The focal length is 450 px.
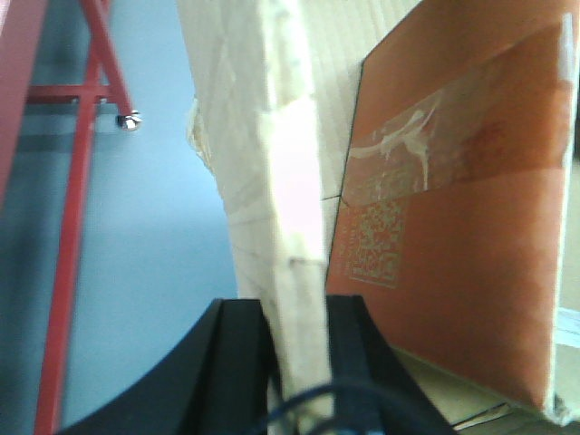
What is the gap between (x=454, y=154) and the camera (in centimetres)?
19.6

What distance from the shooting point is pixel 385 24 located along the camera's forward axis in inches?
11.34

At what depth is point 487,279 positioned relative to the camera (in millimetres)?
166

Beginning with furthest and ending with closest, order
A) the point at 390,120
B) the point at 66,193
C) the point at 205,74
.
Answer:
the point at 66,193 > the point at 390,120 > the point at 205,74

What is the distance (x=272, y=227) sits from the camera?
0.078m

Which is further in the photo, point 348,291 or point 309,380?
point 348,291

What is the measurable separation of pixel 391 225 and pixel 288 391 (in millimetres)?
166

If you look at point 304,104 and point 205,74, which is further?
point 205,74

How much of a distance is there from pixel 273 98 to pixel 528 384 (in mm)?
131

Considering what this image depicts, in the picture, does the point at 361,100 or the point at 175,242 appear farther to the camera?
the point at 175,242

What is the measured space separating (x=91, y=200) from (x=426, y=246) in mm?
978

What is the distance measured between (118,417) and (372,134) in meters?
0.223

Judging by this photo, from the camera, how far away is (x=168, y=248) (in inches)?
40.75

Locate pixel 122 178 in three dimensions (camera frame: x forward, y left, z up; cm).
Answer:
(105.6, 36.8, 4.6)

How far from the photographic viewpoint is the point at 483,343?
164 millimetres

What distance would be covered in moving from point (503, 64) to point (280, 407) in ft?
0.533

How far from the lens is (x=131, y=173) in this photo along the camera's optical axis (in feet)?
3.477

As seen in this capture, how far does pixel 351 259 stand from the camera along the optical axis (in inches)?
10.32

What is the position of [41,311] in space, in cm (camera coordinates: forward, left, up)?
(99.6, 52.6, -25.0)

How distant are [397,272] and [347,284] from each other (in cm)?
4.8

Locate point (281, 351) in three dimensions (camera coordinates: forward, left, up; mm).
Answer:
(83, 0, -29)

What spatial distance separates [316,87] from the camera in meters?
0.278

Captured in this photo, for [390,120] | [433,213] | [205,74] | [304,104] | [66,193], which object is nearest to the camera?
[304,104]
